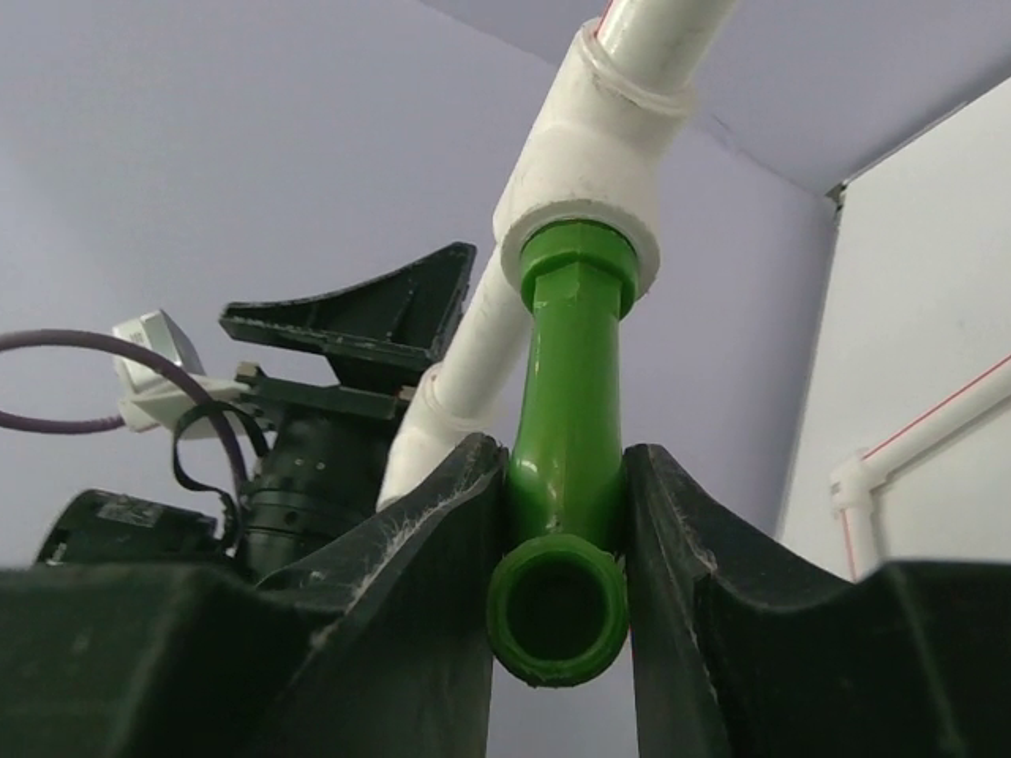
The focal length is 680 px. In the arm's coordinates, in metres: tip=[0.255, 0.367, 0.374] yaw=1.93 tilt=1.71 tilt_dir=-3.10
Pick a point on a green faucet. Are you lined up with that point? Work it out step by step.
Green faucet: pixel (571, 356)
Spot straight below the gripper: right of the picture
Gap right in the picture ≈ 0.025 m (measured parallel to the ground, though from here the point appears left of the landing spot)
Gap up in the picture ≈ -0.002 m
Picture right, in the arm's axes = (cos(yaw), sin(yaw)) = (cos(1.93), sin(1.93)) = (-0.352, 0.936)
Picture up, in the arm's axes = (-sin(yaw), cos(yaw)) = (-0.936, -0.352)
Move = gap right · picture right + gap up · picture up = 0.025 · (-0.352, 0.936) + (-0.002) · (-0.936, -0.352) = (-0.007, 0.024) m
New position = tip + move = (0.255, 0.367) + (-0.007, 0.024) = (0.248, 0.391) m
Distance to move = √((-0.007)² + 0.024²) = 0.025 m
Lined up (within 0.02 m)? 0.025 ≥ 0.02, so no
